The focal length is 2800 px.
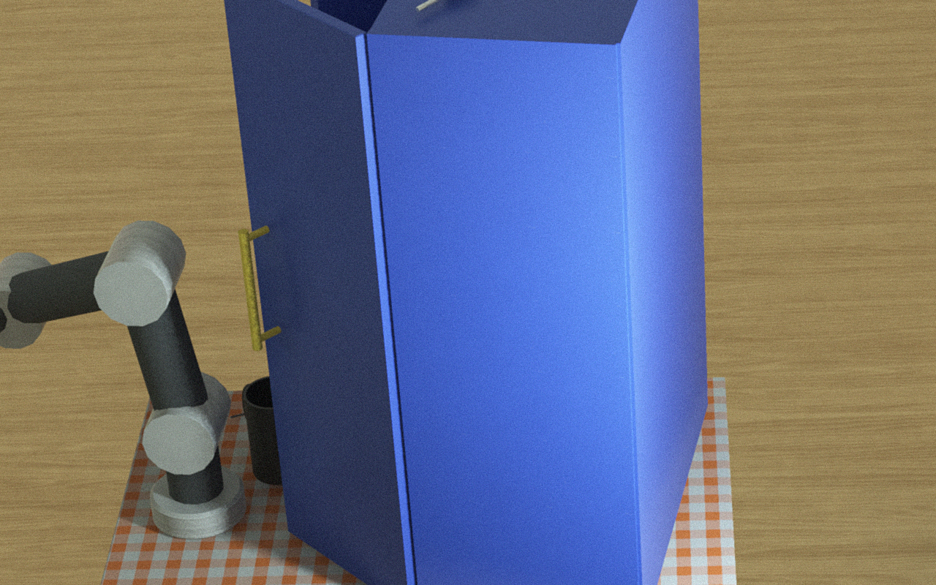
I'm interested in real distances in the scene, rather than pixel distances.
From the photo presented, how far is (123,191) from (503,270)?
10.400 feet

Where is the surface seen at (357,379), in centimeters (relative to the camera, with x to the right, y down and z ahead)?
(-11.5, 9.0, 290.0)

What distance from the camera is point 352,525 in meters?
3.030

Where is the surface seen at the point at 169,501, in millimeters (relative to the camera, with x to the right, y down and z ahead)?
(-337, 236, 3161)

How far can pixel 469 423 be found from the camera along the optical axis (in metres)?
2.865

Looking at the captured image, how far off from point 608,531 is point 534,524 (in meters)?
0.078

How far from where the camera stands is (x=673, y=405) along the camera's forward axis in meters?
3.057

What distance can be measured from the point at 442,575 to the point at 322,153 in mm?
496

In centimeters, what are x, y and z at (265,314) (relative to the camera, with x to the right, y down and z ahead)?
(-21.6, 2.4, 299.7)

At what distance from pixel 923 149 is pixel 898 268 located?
0.480 m

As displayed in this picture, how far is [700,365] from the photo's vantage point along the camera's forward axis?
10.639 feet

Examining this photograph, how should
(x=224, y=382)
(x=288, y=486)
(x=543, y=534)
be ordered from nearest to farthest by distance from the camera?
(x=543, y=534) → (x=288, y=486) → (x=224, y=382)

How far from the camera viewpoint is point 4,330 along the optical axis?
3.301 meters

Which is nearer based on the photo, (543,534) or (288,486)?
(543,534)

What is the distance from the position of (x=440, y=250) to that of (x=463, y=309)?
70 mm

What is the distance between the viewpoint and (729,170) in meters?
5.739

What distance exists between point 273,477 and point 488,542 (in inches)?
15.10

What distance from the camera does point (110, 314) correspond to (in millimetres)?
3016

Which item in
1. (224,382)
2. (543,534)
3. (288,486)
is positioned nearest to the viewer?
(543,534)

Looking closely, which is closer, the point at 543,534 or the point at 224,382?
the point at 543,534

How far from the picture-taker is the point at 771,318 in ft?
17.208

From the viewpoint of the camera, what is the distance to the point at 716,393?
3339 millimetres
